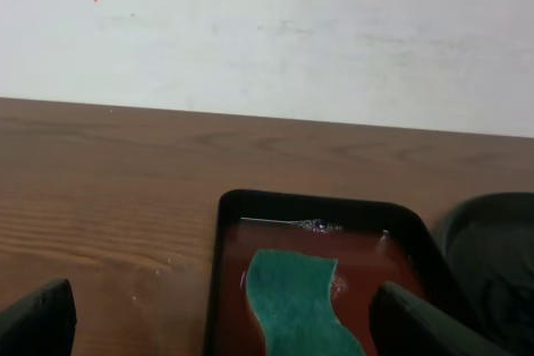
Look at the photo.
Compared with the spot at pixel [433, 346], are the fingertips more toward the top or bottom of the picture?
top
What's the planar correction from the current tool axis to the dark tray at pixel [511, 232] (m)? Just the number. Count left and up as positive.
(-0.304, -0.158)
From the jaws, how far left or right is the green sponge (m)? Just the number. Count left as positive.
-0.057
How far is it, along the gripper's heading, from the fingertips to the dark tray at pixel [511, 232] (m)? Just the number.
0.246
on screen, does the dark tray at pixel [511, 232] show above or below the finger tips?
above
